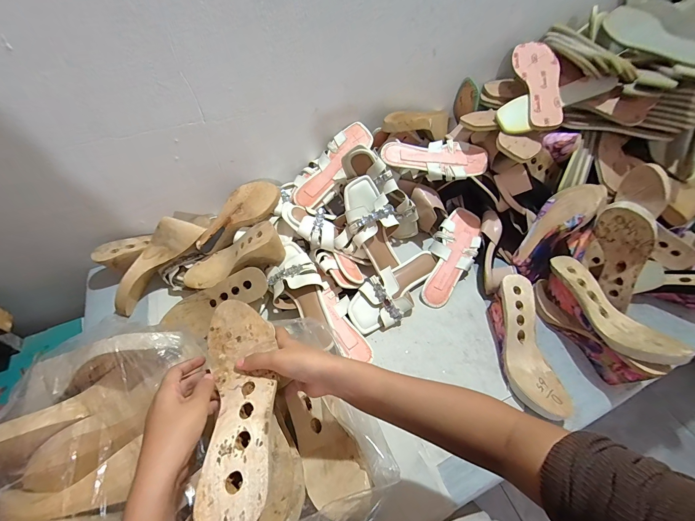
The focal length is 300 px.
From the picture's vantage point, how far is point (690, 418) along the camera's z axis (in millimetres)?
1107

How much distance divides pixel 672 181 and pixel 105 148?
3.811ft

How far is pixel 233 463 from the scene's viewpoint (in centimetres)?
27.6

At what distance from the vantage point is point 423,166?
0.660m

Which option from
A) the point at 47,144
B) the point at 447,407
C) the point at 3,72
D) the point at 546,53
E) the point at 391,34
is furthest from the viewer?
the point at 546,53

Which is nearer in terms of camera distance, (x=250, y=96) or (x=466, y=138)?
(x=250, y=96)

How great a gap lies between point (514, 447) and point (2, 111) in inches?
31.30

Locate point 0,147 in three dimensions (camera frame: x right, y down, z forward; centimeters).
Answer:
(-55.2, -18.0, 48.3)

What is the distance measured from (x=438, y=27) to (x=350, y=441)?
0.762m

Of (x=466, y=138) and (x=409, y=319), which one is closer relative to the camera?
(x=409, y=319)

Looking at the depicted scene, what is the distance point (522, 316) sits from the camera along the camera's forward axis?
568 mm

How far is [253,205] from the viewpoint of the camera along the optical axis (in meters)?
0.628

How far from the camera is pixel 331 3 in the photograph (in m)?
0.520

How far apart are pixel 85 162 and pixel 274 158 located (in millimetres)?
342

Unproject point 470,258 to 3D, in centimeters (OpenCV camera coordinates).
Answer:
(26.7, -0.5, 65.9)

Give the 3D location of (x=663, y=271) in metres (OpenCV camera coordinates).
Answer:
(0.676, 0.024, 0.649)

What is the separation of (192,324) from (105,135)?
0.364 m

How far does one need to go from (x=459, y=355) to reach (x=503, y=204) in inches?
13.43

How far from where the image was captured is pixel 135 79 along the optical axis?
483mm

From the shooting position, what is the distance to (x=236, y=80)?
538mm

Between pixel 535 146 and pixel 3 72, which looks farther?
pixel 535 146

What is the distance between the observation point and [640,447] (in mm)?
1134

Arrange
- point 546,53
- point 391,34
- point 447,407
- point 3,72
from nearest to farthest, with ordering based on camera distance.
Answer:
point 447,407, point 3,72, point 391,34, point 546,53
